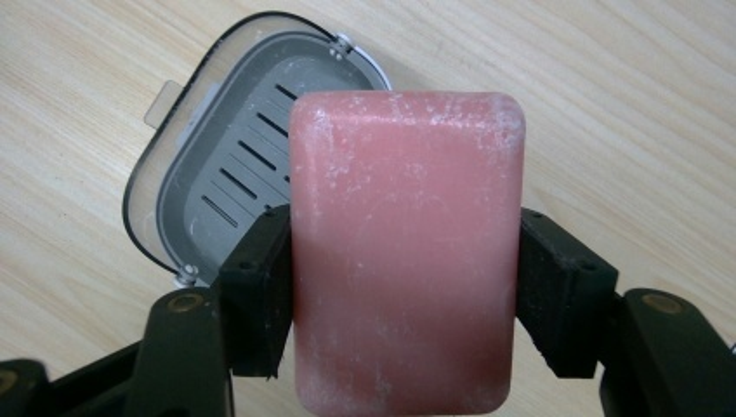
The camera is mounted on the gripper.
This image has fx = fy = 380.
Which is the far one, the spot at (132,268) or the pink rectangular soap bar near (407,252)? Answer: The spot at (132,268)
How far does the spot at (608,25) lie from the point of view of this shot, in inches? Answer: Approximately 8.0 inches
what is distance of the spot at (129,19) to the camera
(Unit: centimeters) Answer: Approximately 20.8 centimeters
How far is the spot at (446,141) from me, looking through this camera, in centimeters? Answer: Approximately 7.2 centimeters
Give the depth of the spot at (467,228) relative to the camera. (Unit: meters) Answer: Approximately 0.074 meters
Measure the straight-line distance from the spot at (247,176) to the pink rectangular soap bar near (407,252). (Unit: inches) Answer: Approximately 5.2 inches
